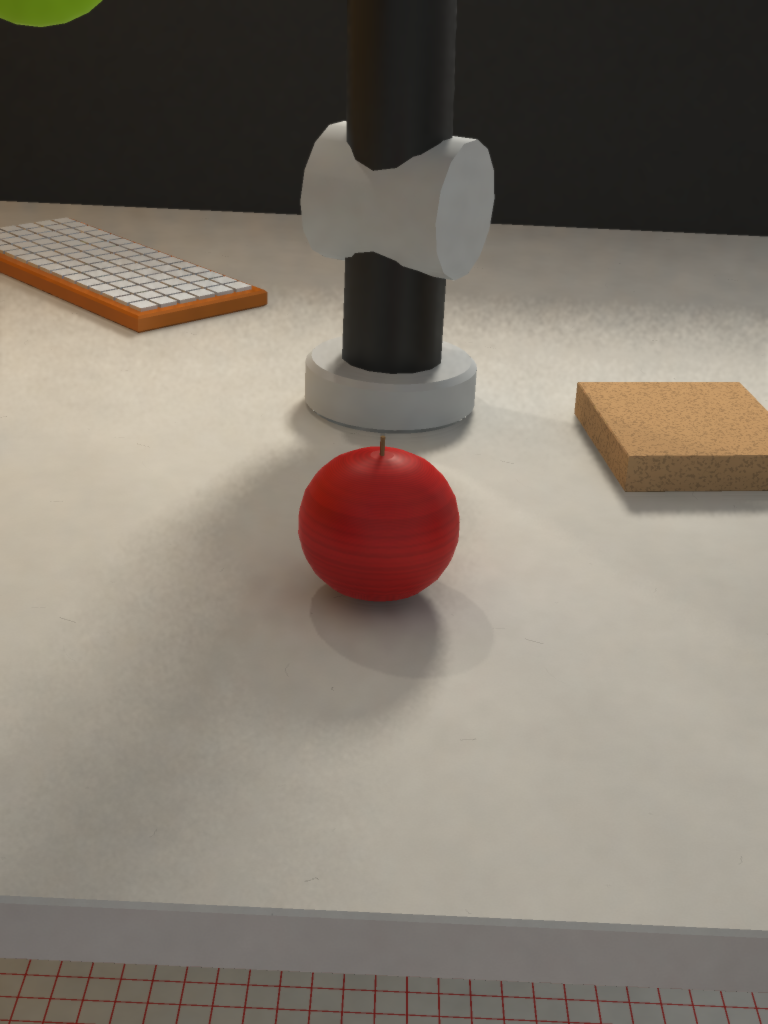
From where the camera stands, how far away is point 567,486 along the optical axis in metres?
0.947

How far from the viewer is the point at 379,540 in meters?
0.751

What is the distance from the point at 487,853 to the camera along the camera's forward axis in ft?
1.983

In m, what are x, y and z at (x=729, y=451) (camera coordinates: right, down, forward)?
(0.216, -0.038, 0.946)

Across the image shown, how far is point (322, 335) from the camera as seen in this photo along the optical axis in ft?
3.948

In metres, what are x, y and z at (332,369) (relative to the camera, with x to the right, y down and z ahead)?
(-0.035, -0.096, 1.024)

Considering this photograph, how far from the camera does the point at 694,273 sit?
1423mm

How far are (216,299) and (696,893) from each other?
76.5 centimetres

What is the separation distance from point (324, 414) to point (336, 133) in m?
0.185

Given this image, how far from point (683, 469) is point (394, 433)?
7.72 inches

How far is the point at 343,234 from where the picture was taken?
0.988 metres

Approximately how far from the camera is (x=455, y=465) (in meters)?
0.970

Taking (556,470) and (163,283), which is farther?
(163,283)

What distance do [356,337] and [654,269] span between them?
504 mm

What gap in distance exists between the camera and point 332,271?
1.376 meters

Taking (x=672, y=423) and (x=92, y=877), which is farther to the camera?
(x=672, y=423)

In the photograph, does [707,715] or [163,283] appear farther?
[163,283]
